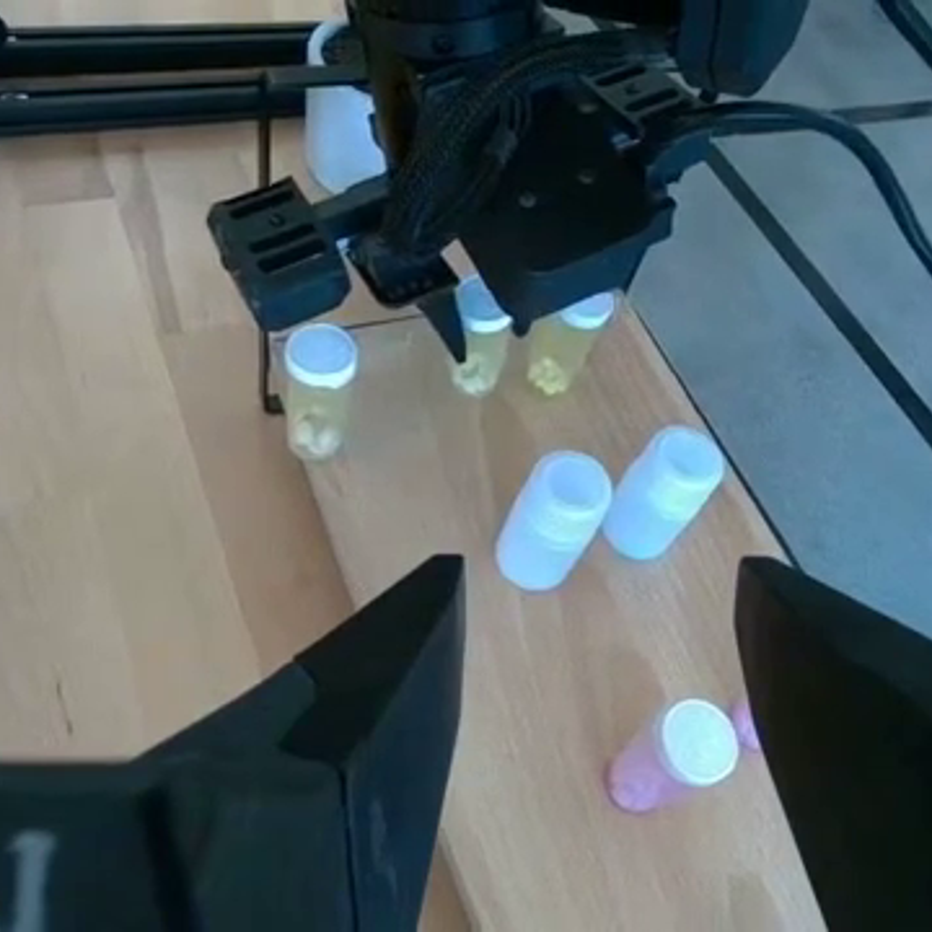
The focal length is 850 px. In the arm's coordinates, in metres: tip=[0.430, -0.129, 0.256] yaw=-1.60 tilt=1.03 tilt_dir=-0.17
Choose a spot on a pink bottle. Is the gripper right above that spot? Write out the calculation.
Pink bottle: at (679, 759)
Where the gripper would land: (393, 925)
Gap right in the image ≈ 0.077 m
Gap up in the image ≈ 0.034 m
Image right, in the arm's axes = (cos(yaw), sin(yaw)) = (cos(-1.60), sin(-1.60)) = (-0.029, -1.000)
Image up, in the arm's axes = (-sin(yaw), cos(yaw)) = (1.000, -0.029)
Move = gap right × image right + gap up × image up = 0.077 × (-0.029, -1.000) + 0.034 × (1.000, -0.029) = (0.032, -0.078) m
New position = tip + move = (0.430, -0.129) + (0.032, -0.078) = (0.462, -0.207) m
Length of the move = √(0.032² + (-0.078)²) = 0.084 m
Lined up (within 0.02 m)? 0.084 ≥ 0.02, so no
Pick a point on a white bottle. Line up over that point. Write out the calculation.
White bottle: at (671, 477)
Where the gripper would land: (393, 925)
Gap right in the image ≈ 0.086 m
Gap up in the image ≈ 0.146 m
Image right, in the arm's axes = (cos(yaw), sin(yaw)) = (cos(-1.60), sin(-1.60)) = (-0.029, -1.000)
Image up, in the arm's axes = (-sin(yaw), cos(yaw)) = (1.000, -0.029)
Move = gap right × image right + gap up × image up = 0.086 × (-0.029, -1.000) + 0.146 × (1.000, -0.029) = (0.144, -0.090) m
New position = tip + move = (0.430, -0.129) + (0.144, -0.090) = (0.574, -0.219) m
Length of the move = √(0.144² + (-0.090)²) = 0.170 m
Already lined up (within 0.02 m)? 0.170 ≥ 0.02, so no
